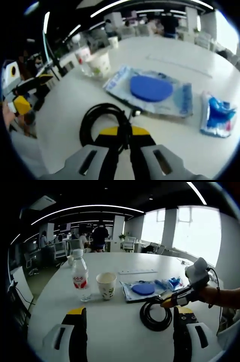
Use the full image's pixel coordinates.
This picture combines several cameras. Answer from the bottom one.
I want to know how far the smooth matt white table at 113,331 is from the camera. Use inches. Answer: 7 in.
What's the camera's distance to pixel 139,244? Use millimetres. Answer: 3167 mm.
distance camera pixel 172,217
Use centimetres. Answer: 209 cm.
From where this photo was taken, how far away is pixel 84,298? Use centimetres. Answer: 24 cm.
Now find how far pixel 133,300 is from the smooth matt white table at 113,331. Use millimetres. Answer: 143 mm.
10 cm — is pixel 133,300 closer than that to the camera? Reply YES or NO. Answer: NO.
